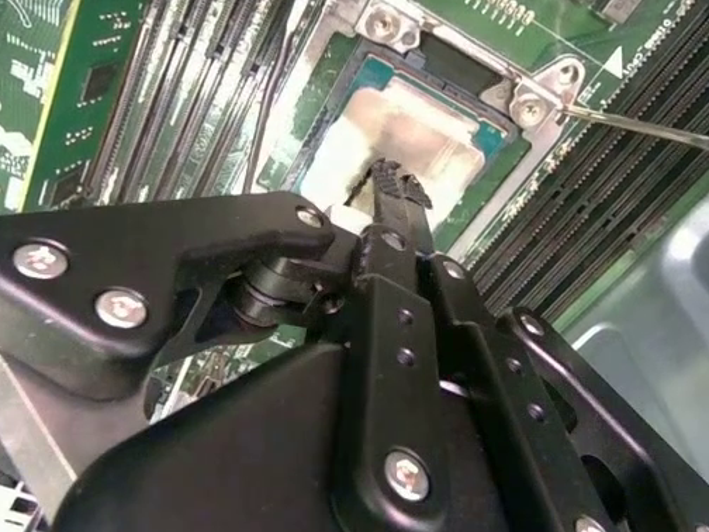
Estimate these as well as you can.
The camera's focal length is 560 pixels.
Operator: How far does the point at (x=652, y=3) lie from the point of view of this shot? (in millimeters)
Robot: 138 mm.
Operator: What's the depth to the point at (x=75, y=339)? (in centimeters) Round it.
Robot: 6 cm.
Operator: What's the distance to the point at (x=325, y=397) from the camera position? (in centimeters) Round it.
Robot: 8 cm.
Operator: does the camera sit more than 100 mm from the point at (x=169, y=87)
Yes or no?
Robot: Yes.
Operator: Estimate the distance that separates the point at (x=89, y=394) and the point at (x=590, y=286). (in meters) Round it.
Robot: 0.17 m.
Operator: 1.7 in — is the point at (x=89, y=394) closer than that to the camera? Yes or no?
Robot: No.
